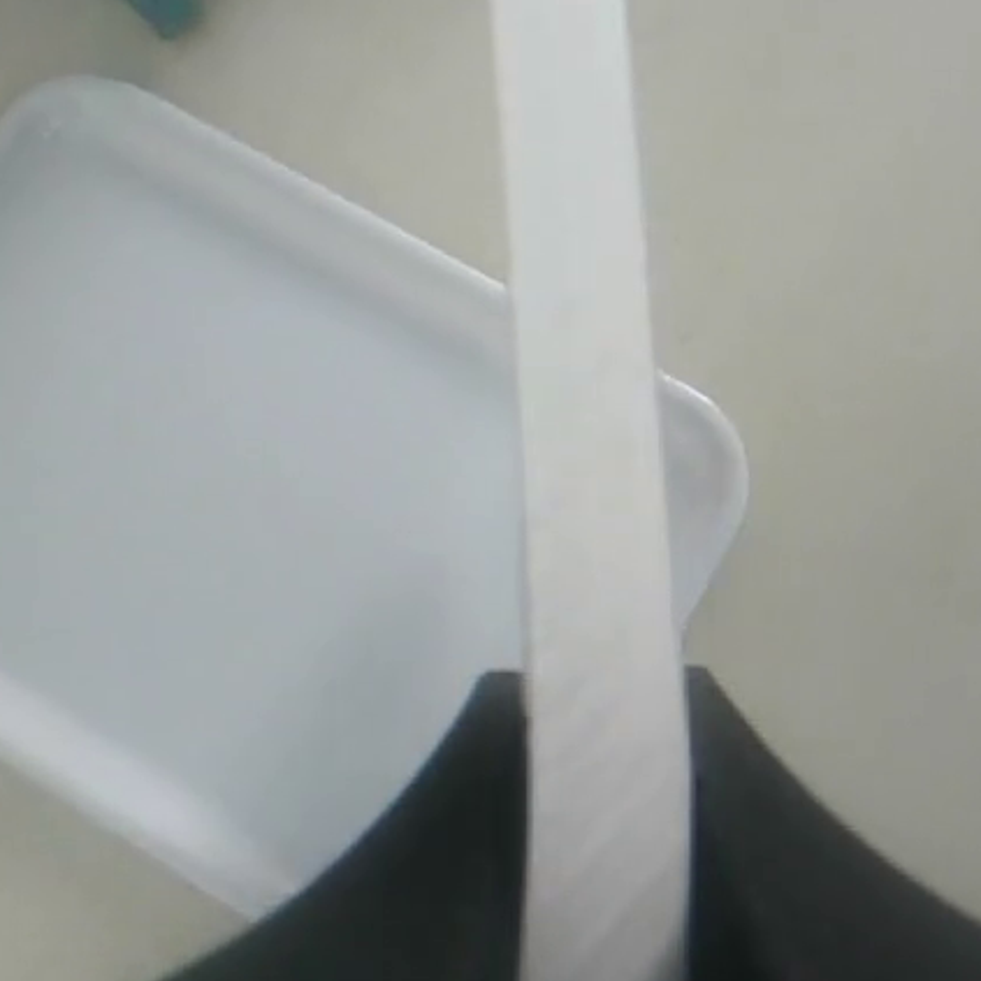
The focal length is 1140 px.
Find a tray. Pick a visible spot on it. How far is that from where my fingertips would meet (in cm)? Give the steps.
Where the fingertips would meet: pixel (607, 804), depth ≈ 12.0 cm
Tray: pixel (205, 509), depth ≈ 35.7 cm
Forward = object depth - fingertip depth = 35.7 - 12.0 = 23.7 cm
Right of the fingertips ≈ -12.2 cm
Down from the fingertips ≈ -2.9 cm
Distance = √(forward² + right² + down²) = √(23.7² + (-12.2)² + (-2.9)²) = 26.8 cm
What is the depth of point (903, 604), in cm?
33.7
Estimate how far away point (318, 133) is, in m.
0.369
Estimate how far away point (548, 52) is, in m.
0.106
